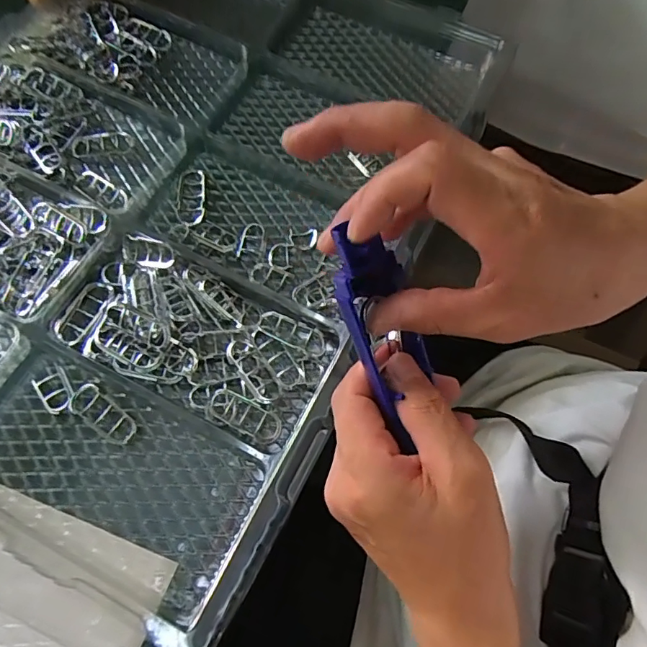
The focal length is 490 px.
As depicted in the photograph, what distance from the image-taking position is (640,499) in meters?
0.26

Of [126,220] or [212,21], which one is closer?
[126,220]

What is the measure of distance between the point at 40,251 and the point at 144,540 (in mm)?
226

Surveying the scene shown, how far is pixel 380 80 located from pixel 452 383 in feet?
1.07

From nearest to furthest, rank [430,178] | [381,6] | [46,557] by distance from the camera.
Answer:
1. [430,178]
2. [46,557]
3. [381,6]

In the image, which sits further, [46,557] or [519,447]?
[519,447]

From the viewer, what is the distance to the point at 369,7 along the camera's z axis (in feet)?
1.60

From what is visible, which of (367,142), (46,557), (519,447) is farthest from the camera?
(519,447)

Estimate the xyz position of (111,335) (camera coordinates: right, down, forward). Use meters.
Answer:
(-0.156, 0.009, 0.359)

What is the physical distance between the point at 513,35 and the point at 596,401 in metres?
0.74

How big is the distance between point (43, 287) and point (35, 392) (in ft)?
0.25

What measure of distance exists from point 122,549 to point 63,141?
0.34 metres

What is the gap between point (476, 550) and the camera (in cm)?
21.8

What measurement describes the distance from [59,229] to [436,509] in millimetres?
338

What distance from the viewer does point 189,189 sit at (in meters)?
0.41

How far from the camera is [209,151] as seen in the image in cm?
42.5

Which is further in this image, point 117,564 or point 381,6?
point 381,6

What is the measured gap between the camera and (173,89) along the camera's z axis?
0.46m

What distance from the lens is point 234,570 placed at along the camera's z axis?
0.29m

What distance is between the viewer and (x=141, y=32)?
47.6 centimetres

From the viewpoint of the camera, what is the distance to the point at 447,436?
22.9 centimetres

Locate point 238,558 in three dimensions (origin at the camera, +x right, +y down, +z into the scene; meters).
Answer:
(-0.051, 0.141, 0.294)

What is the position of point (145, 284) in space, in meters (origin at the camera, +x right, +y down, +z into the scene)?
(-0.134, -0.029, 0.368)
